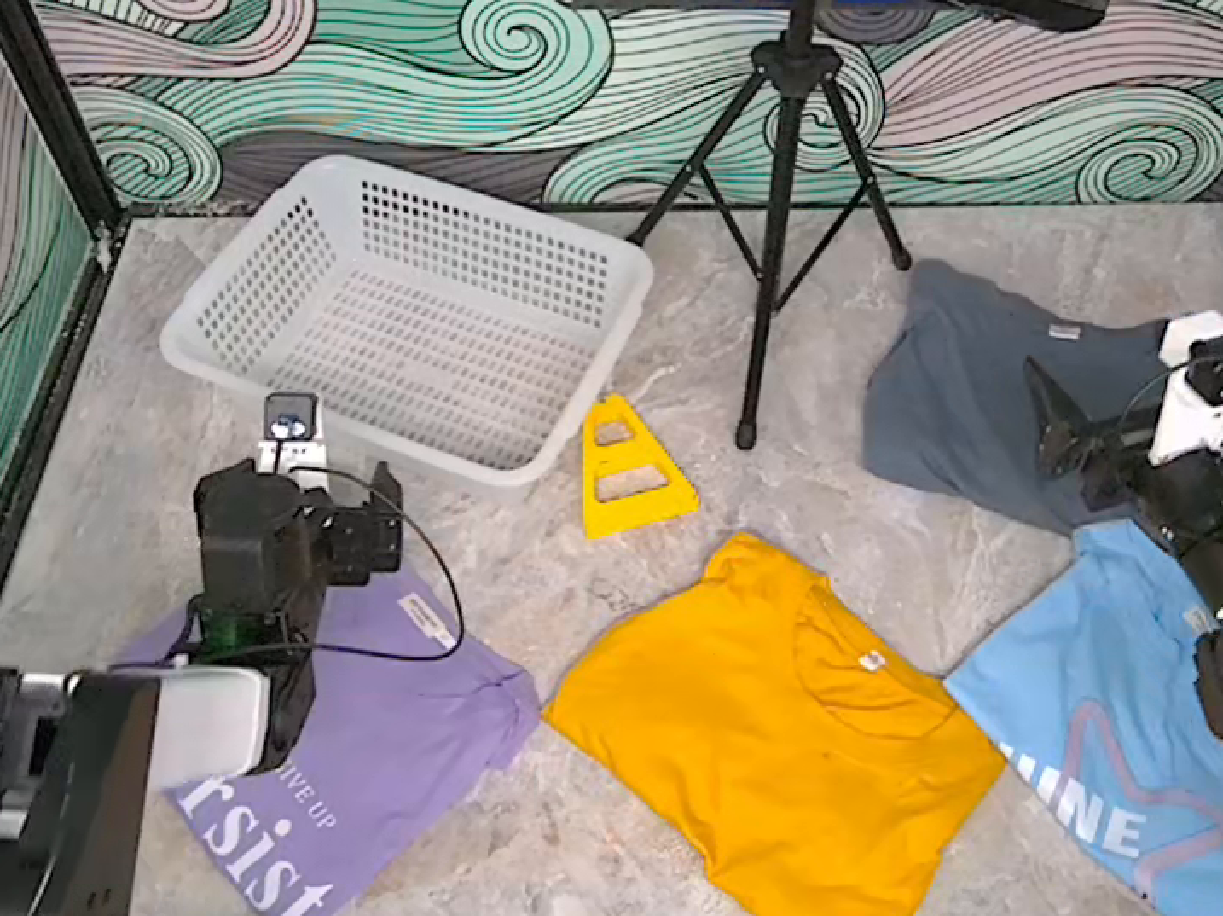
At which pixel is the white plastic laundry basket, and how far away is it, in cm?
(464, 336), 112.5 cm
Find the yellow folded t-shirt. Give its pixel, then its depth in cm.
(817, 766), 86.9 cm
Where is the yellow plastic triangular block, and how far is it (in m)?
(631, 483), 1.037 m
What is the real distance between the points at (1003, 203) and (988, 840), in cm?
64.9
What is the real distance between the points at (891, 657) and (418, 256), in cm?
55.4
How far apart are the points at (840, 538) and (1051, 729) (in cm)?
21.4
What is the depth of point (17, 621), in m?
0.955
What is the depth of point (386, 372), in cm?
109.8
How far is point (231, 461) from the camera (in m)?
1.051
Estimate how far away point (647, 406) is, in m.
1.086
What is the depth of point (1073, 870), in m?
0.838
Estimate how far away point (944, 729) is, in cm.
89.1
